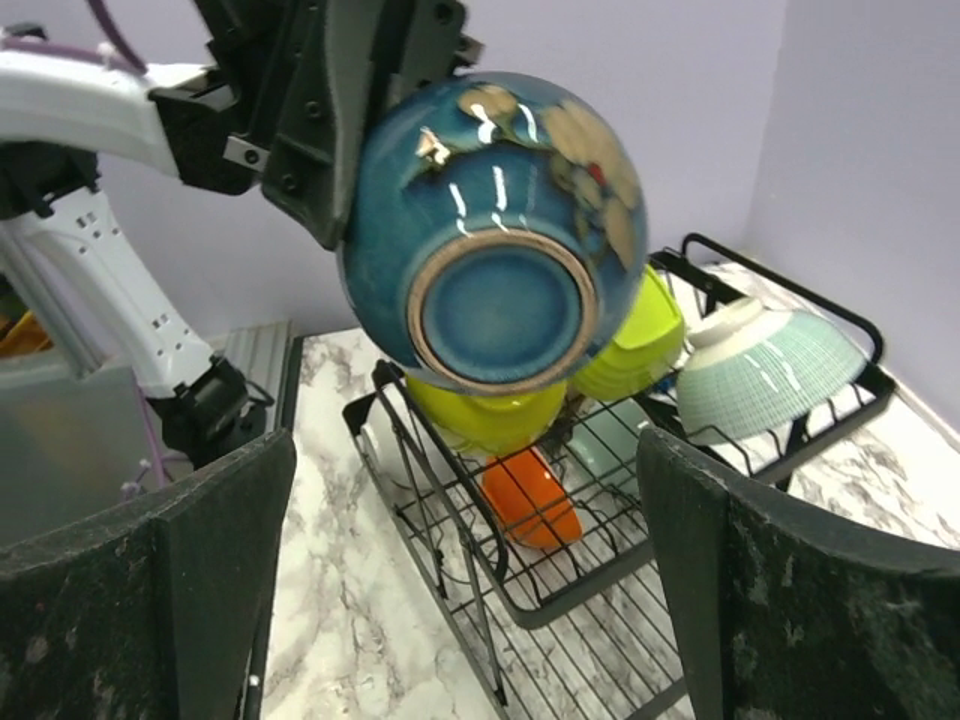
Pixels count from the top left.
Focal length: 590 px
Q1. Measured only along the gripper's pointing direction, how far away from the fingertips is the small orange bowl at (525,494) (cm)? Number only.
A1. 14.9

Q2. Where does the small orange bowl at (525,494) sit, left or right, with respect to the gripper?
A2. right

